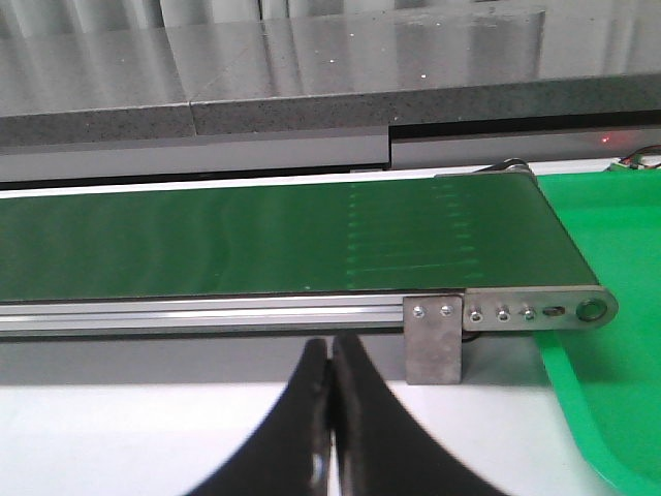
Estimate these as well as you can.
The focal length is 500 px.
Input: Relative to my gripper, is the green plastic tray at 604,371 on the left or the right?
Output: Confirmed: right.
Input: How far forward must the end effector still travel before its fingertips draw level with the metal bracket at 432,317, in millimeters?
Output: That'd be 155 millimeters.
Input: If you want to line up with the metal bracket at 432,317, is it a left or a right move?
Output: The metal bracket at 432,317? right.
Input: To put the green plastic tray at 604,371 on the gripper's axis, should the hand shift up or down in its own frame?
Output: It's down in the gripper's frame.
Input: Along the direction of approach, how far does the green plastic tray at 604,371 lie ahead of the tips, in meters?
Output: Close to 0.156 meters.
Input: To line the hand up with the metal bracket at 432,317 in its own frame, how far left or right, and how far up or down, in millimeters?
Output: It's 57 millimeters to the right and 73 millimeters down.
